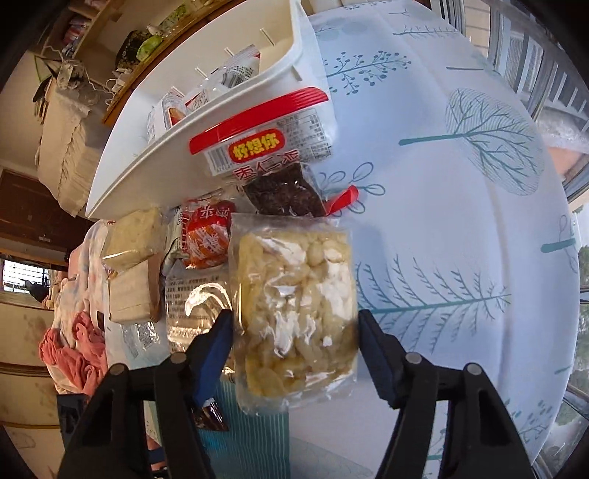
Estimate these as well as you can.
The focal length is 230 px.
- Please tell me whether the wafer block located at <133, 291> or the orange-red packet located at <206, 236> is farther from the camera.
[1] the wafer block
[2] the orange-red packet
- [1]
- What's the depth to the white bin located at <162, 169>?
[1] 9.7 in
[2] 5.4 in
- [2]
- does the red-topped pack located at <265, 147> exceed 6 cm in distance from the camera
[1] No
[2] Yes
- [2]
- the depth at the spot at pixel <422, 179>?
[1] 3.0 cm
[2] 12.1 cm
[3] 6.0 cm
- [2]
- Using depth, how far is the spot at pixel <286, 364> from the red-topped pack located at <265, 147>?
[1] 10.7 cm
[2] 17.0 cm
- [1]
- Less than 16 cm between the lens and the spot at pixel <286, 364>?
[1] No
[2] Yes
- [2]
